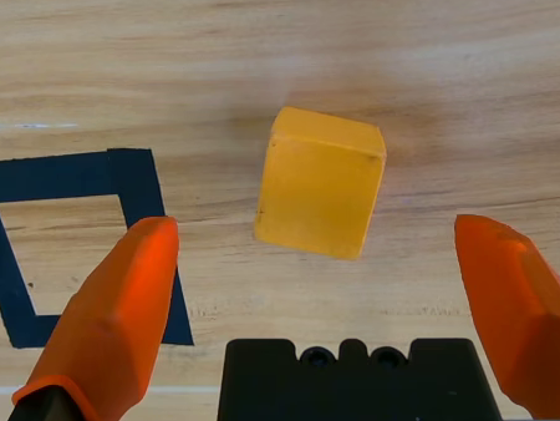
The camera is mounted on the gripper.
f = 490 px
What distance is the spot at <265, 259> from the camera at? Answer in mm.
220
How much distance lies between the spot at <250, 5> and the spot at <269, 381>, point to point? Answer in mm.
145
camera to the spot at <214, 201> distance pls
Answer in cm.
21.2
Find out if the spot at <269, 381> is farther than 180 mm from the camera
no
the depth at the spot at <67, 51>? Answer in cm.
19.5
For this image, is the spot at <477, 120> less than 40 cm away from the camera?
yes
